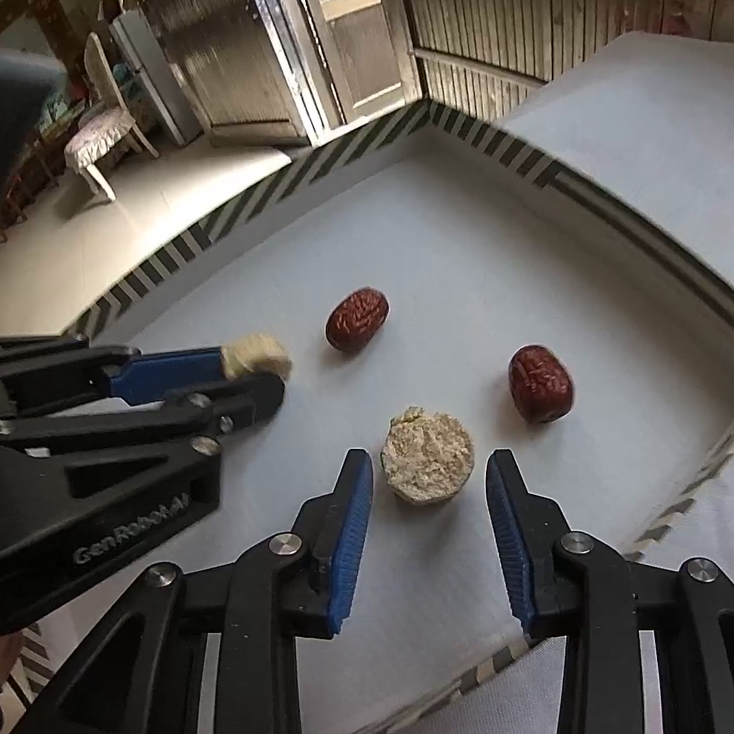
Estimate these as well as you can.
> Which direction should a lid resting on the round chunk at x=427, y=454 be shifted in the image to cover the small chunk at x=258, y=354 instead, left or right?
left
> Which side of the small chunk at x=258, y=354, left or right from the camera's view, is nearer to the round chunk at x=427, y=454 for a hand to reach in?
right
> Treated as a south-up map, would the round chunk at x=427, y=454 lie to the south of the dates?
no
